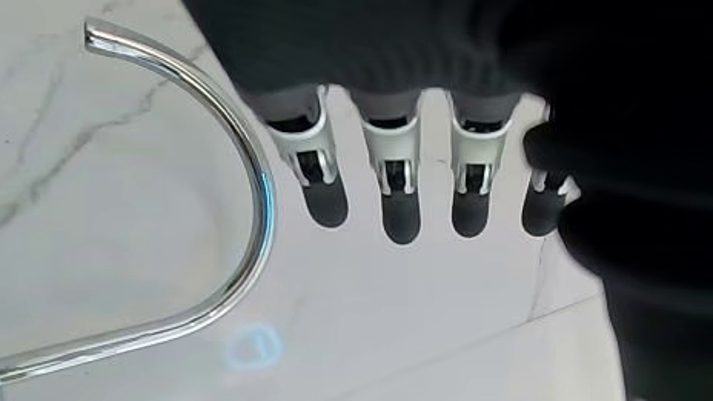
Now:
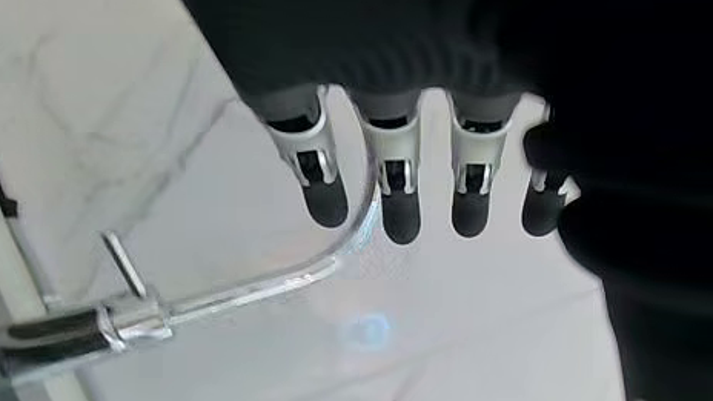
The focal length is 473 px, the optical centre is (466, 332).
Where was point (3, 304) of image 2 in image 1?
out of view
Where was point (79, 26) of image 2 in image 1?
out of view
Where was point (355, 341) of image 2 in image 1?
[238, 393]
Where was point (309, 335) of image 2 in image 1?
[183, 387]
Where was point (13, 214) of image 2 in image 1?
out of view
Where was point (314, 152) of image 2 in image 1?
on the gripper
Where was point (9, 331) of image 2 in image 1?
out of view
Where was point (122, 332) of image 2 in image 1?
out of view
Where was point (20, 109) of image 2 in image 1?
out of view
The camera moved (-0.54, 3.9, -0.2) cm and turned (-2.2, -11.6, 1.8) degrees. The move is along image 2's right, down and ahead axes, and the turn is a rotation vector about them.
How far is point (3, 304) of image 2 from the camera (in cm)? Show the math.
In image 1: out of view, so can't triangulate
Estimated depth ≈ 34.3 cm
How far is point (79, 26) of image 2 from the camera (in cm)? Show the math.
In image 1: out of view, so can't triangulate
Estimated depth ≈ 42.4 cm
